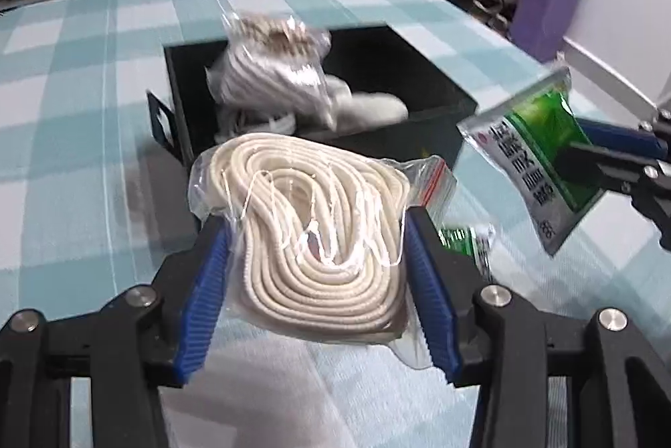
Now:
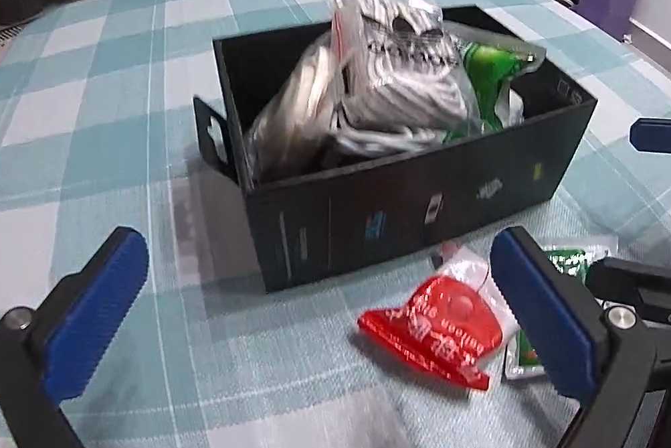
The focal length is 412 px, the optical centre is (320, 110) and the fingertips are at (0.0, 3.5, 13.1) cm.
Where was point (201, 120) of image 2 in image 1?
[153, 111]
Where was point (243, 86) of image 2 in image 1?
[185, 85]
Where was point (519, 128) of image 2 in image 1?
[397, 123]
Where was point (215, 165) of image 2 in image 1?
[165, 147]
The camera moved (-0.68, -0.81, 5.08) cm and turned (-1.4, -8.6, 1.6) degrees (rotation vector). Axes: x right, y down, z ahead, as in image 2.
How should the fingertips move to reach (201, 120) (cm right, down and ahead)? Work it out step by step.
In image 1: (153, 111)
Lens distortion: too large to triangulate
Depth by eye ≈ 18.3 cm
Right of the camera ≈ -5.5 cm
Down from the camera ≈ 0.4 cm
Offset = (right, down, depth) - fingertips = (-5.5, 0.4, 18.3) - (0.0, 3.5, 13.1) = (-5.5, -3.1, 5.2) cm
Between the fingers? no
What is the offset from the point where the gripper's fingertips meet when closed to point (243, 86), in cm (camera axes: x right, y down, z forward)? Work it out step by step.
In image 1: (185, 85)
Lens distortion: small
With the camera's turn undone = (185, 85) rotated by (1.4, 8.6, -1.6) degrees = (250, 79)
Parallax in x = 250 - 243 = 7 px, too small to triangulate
Depth by eye ≈ 23.9 cm
Right of the camera = (x - centre x) × depth / focal length = (243 - 320) × 23.9 / 412 = -4.5 cm
Down from the camera = (y - centre y) × depth / focal length = (86 - 110) × 23.9 / 412 = -1.4 cm
Offset = (right, down, depth) - fingertips = (-4.5, -1.4, 23.9) - (0.0, 3.5, 13.1) = (-4.5, -4.9, 10.8) cm
Between the fingers? no
